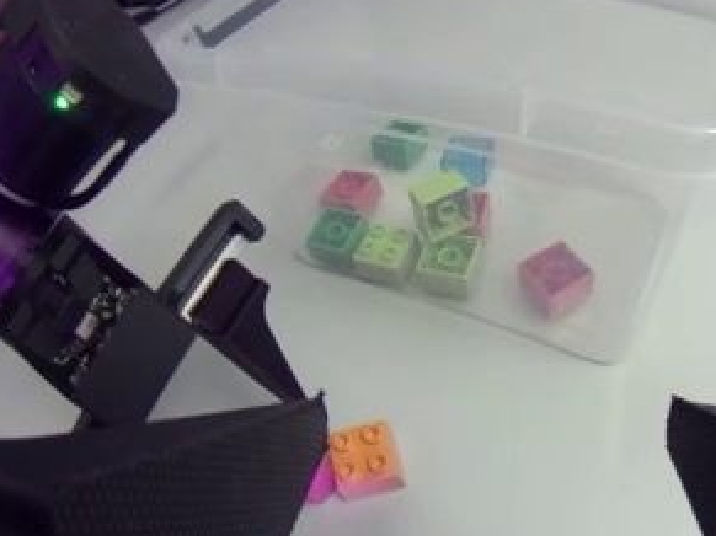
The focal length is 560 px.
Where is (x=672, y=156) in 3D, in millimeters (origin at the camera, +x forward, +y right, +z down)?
(140, 89, -33)

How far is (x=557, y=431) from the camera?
26.5 cm

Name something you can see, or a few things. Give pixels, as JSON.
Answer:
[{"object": "container", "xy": [709, 89]}]

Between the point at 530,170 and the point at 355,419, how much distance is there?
220 mm

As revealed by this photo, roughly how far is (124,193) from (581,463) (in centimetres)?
46.8

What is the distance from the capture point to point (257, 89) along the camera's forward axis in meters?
0.230

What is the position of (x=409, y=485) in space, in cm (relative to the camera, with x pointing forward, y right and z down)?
(27.0, 2.2, 11.0)

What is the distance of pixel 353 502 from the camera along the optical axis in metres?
0.272

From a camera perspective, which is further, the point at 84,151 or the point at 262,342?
the point at 262,342

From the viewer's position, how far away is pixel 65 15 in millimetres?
149

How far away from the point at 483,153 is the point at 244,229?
8.47 inches

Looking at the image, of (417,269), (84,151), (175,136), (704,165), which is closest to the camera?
(704,165)

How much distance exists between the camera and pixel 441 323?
0.330 m

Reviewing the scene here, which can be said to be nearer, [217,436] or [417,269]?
[217,436]

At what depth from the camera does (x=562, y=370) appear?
11.31 inches

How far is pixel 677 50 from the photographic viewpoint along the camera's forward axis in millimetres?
260

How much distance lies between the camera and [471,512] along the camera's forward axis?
251 mm

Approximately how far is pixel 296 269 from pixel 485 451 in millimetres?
184
